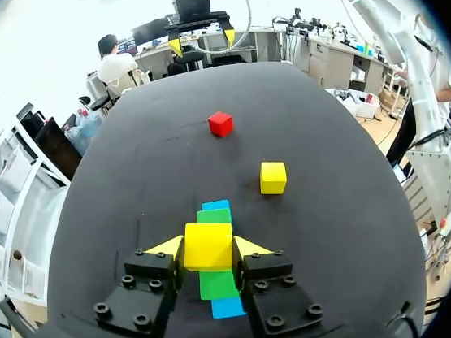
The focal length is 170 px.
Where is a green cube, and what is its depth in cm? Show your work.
Position in the image: (217, 216)
Endpoints: (197, 215), (231, 215)
Span in the image = 231 - 197 = 34 px
True span ≈ 3.1 cm
Distance from the camera = focal length · true span / span in the image = 170 · 3.1 / 34 = 15.5 cm
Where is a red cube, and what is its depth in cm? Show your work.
Position in the image: (220, 121)
Endpoints: (218, 112), (224, 136)
Span in the image = √((224 - 218)² + (136 - 112)²) = 25 px
True span ≈ 4.4 cm
Distance from the camera = focal length · true span / span in the image = 170 · 4.4 / 25 = 29.9 cm
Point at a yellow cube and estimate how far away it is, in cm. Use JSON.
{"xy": [208, 249], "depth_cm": 10.1}
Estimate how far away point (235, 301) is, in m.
0.121
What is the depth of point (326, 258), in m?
0.147
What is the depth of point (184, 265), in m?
0.096
